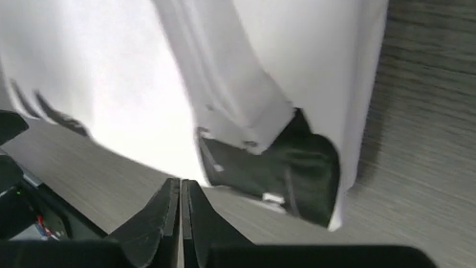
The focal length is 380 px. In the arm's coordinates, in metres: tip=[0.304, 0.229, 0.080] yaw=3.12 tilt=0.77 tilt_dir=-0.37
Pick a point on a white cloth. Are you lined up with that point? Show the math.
White cloth: at (79, 36)
Where the gripper would land if lowered vertically: (220, 153)
Gap right in the image ≈ -0.087 m
Gap up in the image ≈ 0.033 m
Image right, in the arm's axes = (cos(yaw), sin(yaw)) = (cos(3.12), sin(3.12)) = (-1.000, 0.022)
Image up, in the arm's axes = (-sin(yaw), cos(yaw)) = (-0.022, -1.000)
Move = gap right × image right + gap up × image up = -0.087 × (-1.000, 0.022) + 0.033 × (-0.022, -1.000) = (0.086, -0.035) m
Target = tip + move = (0.304, 0.229) + (0.086, -0.035) = (0.390, 0.194) m
Length of the move = √(0.086² + (-0.035)²) = 0.093 m
Lined up (within 0.02 m)? 0.093 ≥ 0.02, so no
